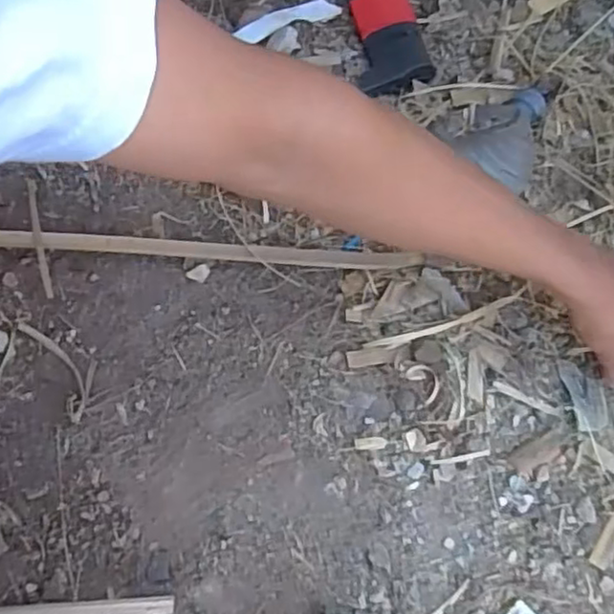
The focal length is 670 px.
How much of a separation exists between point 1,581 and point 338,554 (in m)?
0.251

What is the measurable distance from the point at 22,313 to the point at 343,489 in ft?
1.032

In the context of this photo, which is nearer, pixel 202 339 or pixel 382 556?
pixel 382 556

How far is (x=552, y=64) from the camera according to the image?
2.216ft

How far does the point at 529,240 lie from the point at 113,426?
0.361 m

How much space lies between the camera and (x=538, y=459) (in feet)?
1.858

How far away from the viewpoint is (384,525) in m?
0.542

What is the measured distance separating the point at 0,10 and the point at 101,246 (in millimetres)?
404

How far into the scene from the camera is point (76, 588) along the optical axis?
51.7 cm

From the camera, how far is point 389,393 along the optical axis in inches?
22.43

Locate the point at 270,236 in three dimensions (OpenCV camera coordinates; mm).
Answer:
(-34, -65, 610)

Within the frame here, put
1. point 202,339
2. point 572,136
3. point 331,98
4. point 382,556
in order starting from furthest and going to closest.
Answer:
1. point 572,136
2. point 202,339
3. point 382,556
4. point 331,98

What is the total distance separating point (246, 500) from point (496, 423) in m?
0.215

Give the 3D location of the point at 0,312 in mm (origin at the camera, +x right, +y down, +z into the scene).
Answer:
(-268, 4, 579)

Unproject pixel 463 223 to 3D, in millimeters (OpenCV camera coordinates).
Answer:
(94, -51, 402)

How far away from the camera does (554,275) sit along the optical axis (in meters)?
0.447

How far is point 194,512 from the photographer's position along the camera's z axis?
0.541 m

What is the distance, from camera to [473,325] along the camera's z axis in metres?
0.576

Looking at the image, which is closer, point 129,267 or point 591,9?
point 129,267

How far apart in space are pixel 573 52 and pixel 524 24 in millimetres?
62

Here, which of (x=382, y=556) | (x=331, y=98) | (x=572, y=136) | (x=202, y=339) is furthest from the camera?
(x=572, y=136)

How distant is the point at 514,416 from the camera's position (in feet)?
1.884

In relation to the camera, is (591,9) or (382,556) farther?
(591,9)
